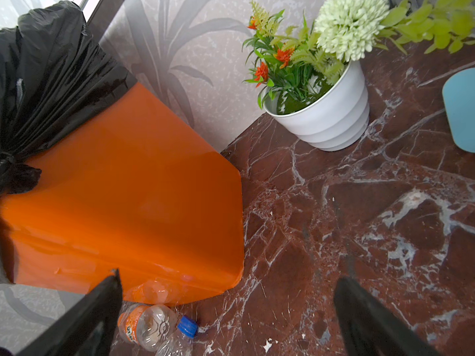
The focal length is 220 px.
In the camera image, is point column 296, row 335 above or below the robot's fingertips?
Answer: below
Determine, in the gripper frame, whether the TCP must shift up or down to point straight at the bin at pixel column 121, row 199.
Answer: down
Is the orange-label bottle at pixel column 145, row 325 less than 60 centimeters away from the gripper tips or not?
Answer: yes
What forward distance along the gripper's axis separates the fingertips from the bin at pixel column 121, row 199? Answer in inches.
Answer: 5.5 inches
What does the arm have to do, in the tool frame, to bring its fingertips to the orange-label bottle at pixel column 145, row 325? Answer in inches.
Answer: 5.1 inches left, 12.5 inches down and 6.3 inches forward
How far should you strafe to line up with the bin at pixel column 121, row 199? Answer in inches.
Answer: 4.3 inches left
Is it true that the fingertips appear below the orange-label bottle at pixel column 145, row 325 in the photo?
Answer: no
